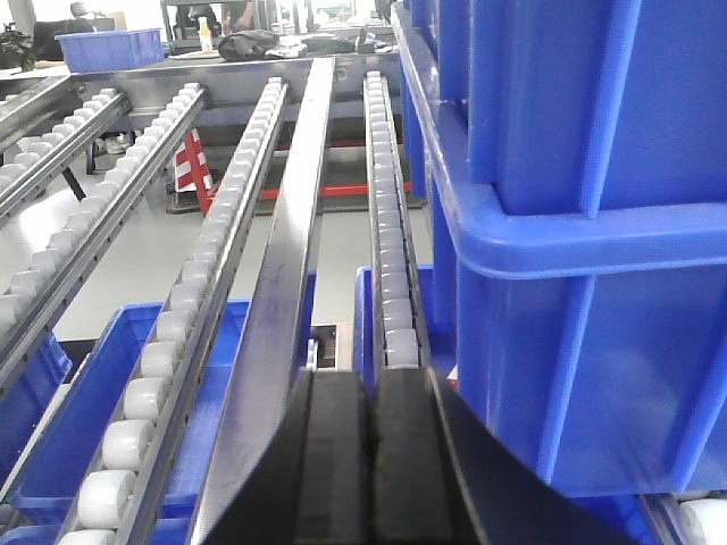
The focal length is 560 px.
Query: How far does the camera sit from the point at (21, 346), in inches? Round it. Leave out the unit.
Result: 18
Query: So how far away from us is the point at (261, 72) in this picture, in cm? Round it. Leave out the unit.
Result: 105
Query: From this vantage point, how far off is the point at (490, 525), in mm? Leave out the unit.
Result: 65
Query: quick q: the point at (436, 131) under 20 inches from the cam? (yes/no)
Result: yes
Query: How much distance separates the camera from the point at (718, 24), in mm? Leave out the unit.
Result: 165
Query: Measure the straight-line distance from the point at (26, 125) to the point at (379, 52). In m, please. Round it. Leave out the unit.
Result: 0.64
